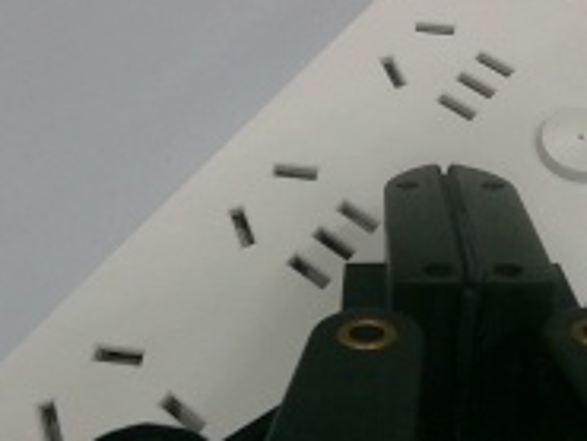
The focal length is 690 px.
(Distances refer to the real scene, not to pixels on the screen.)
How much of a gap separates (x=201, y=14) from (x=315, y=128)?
0.08 meters

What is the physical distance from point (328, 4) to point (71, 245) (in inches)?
3.52

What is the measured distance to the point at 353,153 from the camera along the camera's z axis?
128mm

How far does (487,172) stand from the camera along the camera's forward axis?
0.388 feet

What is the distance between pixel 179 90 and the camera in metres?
0.18

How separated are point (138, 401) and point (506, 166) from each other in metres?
0.07

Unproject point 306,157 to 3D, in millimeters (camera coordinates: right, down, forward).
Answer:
(3, -12, 129)

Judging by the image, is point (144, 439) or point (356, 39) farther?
point (356, 39)

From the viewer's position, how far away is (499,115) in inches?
5.04

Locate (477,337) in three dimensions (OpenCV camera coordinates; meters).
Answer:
(0.022, 0.014, 0.078)

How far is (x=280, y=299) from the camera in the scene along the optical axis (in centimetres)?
11.5

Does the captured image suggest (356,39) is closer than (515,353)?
No

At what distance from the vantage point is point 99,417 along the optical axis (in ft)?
0.35

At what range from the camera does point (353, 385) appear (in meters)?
0.07

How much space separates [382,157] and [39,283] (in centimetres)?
8.0

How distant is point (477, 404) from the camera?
79mm

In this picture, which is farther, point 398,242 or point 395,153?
point 395,153

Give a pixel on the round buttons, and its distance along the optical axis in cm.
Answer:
(579, 144), 12.1 cm
